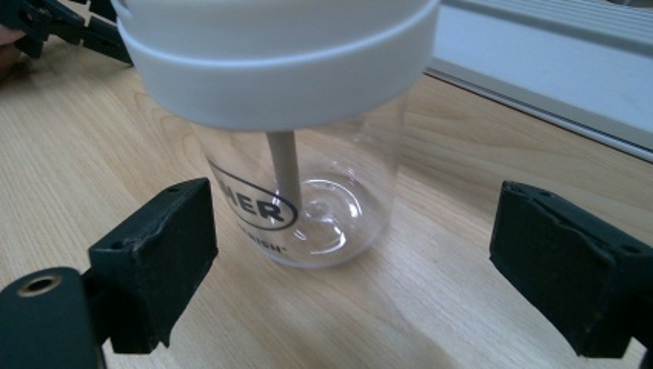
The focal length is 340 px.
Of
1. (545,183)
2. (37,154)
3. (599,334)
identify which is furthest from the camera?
(37,154)

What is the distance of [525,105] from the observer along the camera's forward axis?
7.92 inches

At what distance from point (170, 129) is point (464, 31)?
221mm

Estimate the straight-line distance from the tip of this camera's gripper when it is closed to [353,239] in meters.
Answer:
0.035

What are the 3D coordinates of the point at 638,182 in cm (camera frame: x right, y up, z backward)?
(15.4, 0.1, -16.4)

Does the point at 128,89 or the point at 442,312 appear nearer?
the point at 442,312

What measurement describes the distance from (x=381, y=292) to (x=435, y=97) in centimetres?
14.1

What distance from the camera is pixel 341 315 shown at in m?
0.132

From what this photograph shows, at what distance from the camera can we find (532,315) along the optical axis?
12.7cm

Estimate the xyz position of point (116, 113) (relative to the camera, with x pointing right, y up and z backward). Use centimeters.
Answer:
(-14.9, 5.1, -23.7)

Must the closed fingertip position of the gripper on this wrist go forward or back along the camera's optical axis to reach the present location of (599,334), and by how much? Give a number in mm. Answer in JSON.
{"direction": "back", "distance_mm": 49}

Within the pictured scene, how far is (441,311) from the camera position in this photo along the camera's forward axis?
13.0 cm

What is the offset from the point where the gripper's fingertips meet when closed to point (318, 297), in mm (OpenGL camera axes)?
(-12, -40, -25)

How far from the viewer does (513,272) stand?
8.3cm

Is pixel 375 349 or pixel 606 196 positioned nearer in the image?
pixel 375 349

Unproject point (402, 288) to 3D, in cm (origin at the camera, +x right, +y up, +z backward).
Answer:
(3.2, -4.3, -13.7)

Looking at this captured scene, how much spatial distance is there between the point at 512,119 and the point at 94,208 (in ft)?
0.800

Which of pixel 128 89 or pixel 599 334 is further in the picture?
pixel 128 89

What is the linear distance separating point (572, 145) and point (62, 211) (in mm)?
281

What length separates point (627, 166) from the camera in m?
0.171

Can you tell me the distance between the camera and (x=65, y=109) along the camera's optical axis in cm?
24.4

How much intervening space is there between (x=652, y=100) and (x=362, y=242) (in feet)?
0.583

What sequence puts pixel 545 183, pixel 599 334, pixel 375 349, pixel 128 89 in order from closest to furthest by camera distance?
pixel 599 334 < pixel 375 349 < pixel 545 183 < pixel 128 89

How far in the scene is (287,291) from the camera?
0.140m

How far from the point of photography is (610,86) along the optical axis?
190 mm

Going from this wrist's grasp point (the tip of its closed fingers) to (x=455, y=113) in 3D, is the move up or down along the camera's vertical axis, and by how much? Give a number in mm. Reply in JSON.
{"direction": "up", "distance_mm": 51}

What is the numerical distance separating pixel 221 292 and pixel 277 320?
28 mm
